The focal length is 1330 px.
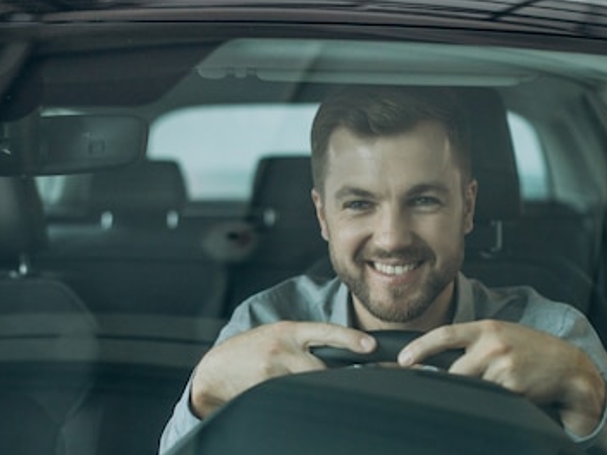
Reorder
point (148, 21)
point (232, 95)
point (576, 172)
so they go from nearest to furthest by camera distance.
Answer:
1. point (148, 21)
2. point (232, 95)
3. point (576, 172)

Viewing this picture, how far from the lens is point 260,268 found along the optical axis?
1736 mm

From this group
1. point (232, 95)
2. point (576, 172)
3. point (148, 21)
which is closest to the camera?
point (148, 21)

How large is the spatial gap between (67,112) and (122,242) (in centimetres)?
47

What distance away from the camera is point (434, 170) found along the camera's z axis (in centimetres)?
129

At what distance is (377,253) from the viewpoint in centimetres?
128

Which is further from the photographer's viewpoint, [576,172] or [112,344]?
[576,172]

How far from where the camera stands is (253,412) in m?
1.16

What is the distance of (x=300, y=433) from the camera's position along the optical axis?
3.73 feet

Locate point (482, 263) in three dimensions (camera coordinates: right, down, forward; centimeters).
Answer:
(19, 4, 143)

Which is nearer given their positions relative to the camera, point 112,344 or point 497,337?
point 497,337

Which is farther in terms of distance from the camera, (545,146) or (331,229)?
(545,146)

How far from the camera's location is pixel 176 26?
1358 millimetres

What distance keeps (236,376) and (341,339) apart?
0.11m

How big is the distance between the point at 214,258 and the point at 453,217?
0.52m

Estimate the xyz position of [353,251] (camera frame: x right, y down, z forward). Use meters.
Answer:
(0.05, 0.02, 1.29)

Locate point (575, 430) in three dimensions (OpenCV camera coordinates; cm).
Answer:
(25, 18, 119)

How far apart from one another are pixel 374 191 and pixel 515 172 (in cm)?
33

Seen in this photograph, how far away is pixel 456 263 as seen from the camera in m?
1.31

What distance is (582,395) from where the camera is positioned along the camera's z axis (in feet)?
3.97

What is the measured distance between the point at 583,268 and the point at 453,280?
436 mm

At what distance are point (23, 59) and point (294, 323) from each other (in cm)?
41

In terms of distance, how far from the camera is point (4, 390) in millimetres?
1381
